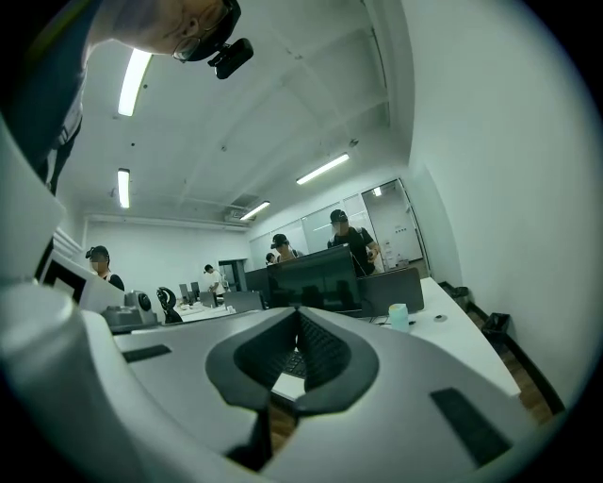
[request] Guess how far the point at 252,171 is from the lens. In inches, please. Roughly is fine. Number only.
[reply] 129
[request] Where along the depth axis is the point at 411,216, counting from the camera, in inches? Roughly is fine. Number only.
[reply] 104
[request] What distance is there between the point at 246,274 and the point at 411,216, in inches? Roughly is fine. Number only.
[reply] 132
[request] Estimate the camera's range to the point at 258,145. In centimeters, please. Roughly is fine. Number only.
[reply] 250
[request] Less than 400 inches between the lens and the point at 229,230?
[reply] Yep
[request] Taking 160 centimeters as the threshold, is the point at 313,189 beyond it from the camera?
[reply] Yep
